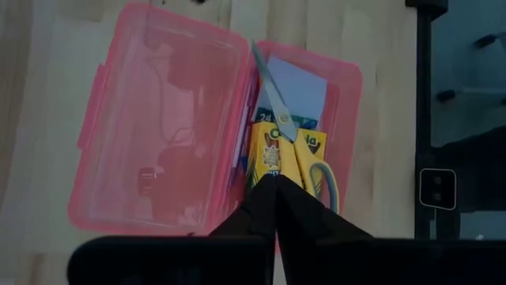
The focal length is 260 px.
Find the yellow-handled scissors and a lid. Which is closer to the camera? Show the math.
Yellow-handled scissors: pixel (301, 162), depth ≈ 24.4 cm
Lid: pixel (159, 137), depth ≈ 27.3 cm
Comparison: 24.4 < 27.3
Answer: yellow-handled scissors
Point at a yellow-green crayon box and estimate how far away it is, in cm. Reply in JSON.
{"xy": [264, 165], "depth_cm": 24.6}
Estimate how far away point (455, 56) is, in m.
0.343
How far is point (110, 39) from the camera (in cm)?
27.4
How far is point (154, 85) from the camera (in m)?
0.276
